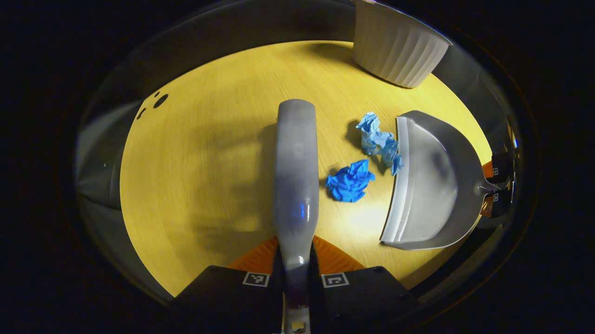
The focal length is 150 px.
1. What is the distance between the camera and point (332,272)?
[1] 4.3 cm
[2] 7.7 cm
[2]
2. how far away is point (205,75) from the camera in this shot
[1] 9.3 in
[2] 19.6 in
[1]
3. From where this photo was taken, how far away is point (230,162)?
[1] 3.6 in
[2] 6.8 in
[2]
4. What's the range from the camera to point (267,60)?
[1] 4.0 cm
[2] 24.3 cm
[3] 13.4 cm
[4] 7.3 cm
[2]
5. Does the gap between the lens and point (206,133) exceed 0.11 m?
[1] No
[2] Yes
[2]
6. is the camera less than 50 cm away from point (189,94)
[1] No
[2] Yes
[2]
